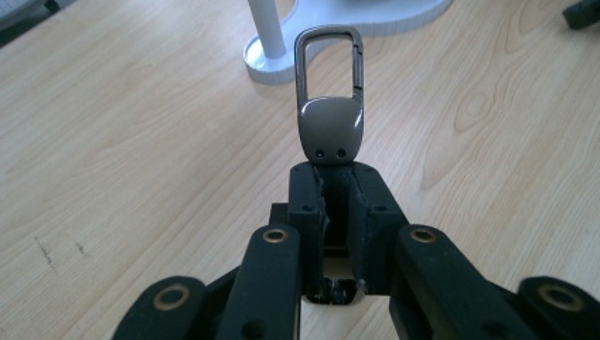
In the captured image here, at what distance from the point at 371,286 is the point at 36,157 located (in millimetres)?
318

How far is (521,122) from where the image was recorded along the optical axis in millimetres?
226

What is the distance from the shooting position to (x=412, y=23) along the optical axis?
0.282 metres

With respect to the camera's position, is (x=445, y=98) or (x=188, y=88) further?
(x=188, y=88)

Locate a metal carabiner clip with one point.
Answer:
(329, 99)

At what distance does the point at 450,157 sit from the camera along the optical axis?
22.0 cm

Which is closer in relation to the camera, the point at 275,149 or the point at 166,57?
the point at 275,149

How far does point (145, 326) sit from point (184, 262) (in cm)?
17.0

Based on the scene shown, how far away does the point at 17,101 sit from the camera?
31.0 centimetres

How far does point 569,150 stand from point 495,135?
0.153 feet

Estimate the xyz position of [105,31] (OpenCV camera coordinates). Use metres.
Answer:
(-0.223, -0.158, 0.348)

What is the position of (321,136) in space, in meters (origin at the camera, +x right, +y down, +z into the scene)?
(0.008, -0.012, 0.111)

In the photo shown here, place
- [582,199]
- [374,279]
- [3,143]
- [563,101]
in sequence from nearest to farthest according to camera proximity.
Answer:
[374,279] < [582,199] < [563,101] < [3,143]

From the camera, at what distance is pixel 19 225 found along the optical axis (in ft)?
0.781

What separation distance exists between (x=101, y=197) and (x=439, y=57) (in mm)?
305

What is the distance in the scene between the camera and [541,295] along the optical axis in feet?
0.184

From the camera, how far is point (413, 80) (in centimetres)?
25.8

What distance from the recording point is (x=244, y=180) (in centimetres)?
23.2
